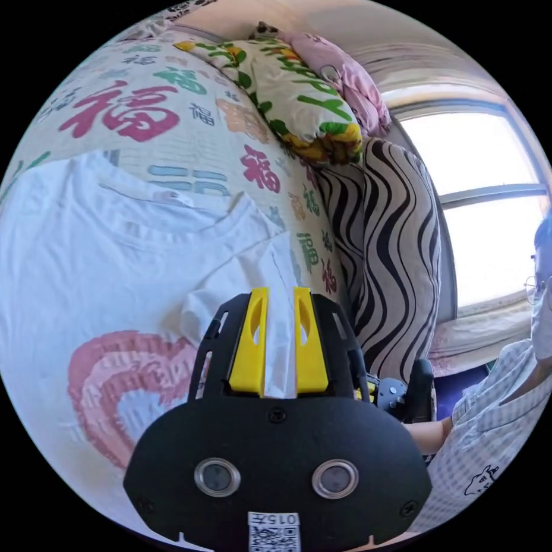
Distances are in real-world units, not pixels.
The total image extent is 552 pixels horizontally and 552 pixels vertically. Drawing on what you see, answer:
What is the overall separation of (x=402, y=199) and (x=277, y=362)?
528mm

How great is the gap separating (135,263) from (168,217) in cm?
6.4

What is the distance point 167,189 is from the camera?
0.162 metres

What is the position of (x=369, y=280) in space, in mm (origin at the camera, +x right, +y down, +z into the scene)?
(266, 12, 434)

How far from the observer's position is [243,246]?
0.779ft

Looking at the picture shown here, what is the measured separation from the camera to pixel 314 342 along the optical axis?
0.076m

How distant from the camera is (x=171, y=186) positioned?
167mm

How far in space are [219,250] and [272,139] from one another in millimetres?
443

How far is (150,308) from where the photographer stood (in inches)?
5.05

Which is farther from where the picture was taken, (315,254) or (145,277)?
(315,254)

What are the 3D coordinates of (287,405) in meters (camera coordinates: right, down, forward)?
(0.003, 0.044, 0.047)

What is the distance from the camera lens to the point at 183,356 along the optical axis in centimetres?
13.7

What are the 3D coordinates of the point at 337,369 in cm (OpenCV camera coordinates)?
(2.6, 4.0, 6.3)

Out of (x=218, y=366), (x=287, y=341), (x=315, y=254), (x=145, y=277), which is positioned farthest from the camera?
(x=315, y=254)

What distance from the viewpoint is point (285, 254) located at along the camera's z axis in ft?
1.057

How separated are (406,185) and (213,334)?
0.606 metres

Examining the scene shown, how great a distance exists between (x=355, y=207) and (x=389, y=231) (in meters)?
0.208

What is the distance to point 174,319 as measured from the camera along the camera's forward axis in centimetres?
14.2

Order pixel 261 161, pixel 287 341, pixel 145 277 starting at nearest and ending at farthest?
1. pixel 145 277
2. pixel 287 341
3. pixel 261 161

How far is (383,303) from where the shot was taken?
0.387 metres

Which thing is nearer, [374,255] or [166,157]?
[166,157]

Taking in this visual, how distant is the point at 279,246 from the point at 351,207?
0.421 metres

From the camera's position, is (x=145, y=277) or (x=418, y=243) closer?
(x=145, y=277)
